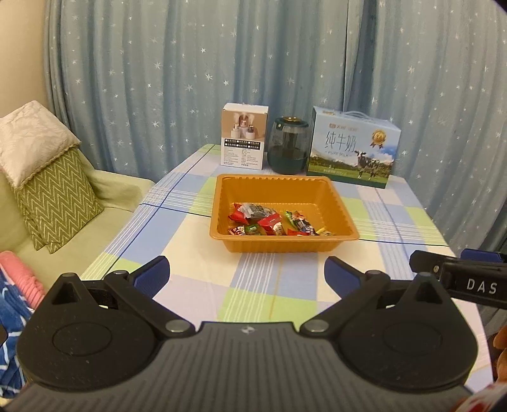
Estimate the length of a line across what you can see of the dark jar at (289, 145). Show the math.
Real span: about 11.7 cm
Opposite edges: (270, 143), (308, 148)
Span in the image = sqrt((308 - 270)^2 + (148 - 143)^2) = 38 px
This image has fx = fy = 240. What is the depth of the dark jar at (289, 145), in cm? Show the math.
Depth = focal length * real span / span in the image = 240 * 11.7 / 38 = 73.9 cm
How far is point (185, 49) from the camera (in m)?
0.775
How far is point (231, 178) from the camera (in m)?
0.552
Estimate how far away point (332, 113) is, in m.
0.646
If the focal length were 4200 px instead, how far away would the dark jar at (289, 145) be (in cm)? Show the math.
Depth = focal length * real span / span in the image = 4200 * 11.7 / 38 = 1293.2 cm
